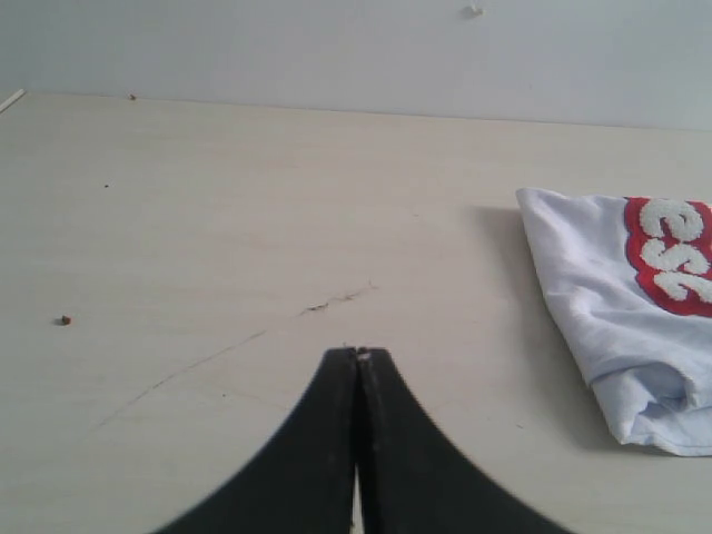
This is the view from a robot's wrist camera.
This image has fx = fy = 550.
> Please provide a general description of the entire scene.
A pale tabletop with some dark marks and small specks fills most of the view, with a plain light surface behind it. A folded white cloth bearing a red and white design lies on the right side. The dark jaws of a gripper extend into the view from the bottom.
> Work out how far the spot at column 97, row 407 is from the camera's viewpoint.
The camera is 12.1 inches from the spot at column 97, row 407.
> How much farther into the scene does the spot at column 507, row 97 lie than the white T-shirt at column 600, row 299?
11.3 inches farther.
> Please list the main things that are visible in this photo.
Table, folded white cloth, dark gripper
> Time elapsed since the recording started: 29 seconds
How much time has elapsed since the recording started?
29 seconds
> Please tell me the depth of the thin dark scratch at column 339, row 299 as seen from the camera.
About 15.5 inches.
